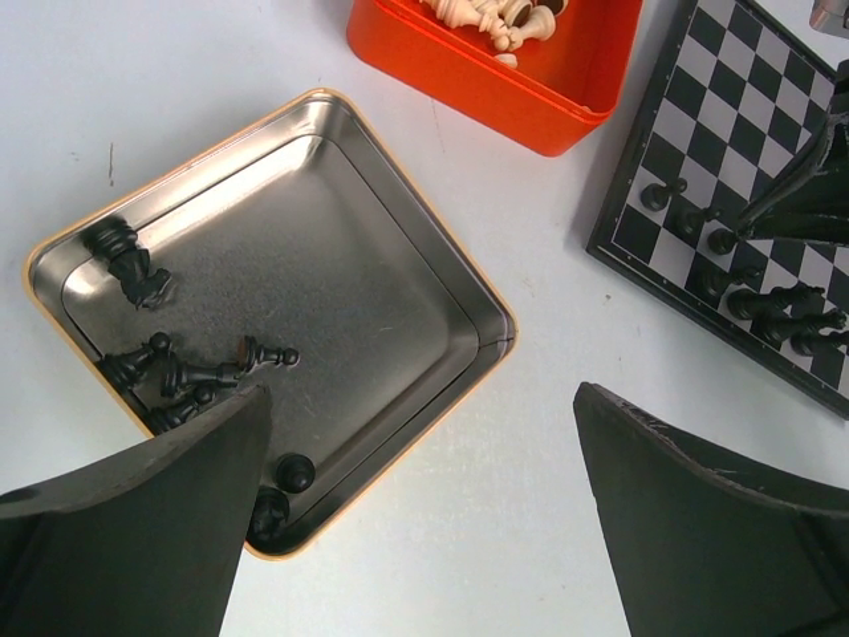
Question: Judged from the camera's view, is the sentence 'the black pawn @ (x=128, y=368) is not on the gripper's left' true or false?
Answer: false

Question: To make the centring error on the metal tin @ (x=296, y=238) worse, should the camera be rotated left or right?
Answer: right

